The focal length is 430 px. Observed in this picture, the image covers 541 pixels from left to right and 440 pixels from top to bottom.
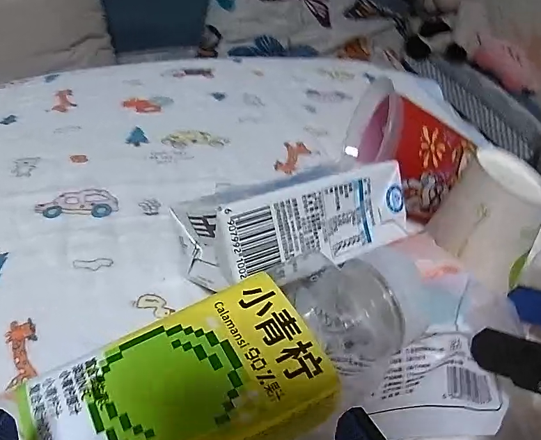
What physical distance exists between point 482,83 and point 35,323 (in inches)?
48.73

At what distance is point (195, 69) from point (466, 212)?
338 millimetres

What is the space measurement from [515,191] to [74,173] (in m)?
0.281

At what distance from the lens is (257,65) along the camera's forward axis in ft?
1.603

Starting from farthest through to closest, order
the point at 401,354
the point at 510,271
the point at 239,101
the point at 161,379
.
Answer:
the point at 239,101 > the point at 510,271 > the point at 401,354 > the point at 161,379

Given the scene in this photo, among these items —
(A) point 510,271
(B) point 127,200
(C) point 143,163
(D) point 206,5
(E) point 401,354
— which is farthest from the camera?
(D) point 206,5

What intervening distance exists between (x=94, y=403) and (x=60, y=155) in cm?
23.5

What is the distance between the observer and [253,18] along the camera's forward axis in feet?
3.403

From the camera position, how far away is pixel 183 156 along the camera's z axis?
0.313 m

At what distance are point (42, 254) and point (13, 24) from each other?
0.876 metres

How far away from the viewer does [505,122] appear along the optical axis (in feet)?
3.267

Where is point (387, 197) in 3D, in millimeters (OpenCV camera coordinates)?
(60, -13, 214)

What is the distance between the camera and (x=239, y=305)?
0.141 m

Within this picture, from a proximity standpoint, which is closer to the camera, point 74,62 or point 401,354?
point 401,354

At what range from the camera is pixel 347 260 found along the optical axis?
197 mm

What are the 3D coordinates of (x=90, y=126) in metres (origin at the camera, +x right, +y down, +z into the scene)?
(-0.146, -0.083, 0.334)

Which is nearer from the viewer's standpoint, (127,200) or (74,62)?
(127,200)

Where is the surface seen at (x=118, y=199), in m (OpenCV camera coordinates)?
(-0.097, -0.015, 0.266)

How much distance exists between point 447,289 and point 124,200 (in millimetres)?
197

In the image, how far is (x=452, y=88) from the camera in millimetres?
1144

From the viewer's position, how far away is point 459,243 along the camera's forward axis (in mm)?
226

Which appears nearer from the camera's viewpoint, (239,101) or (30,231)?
(30,231)

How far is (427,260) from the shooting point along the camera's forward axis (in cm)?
20.3
